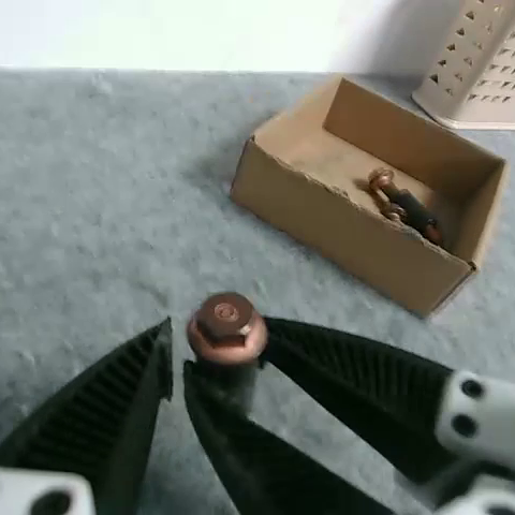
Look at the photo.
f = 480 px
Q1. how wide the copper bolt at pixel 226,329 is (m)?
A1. Around 0.019m across.

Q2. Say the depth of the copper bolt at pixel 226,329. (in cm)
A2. Depth: 11.2cm.

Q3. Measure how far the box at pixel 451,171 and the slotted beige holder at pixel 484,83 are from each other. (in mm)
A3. Just about 154mm.

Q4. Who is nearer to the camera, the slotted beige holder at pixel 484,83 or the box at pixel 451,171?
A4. The box is in front.

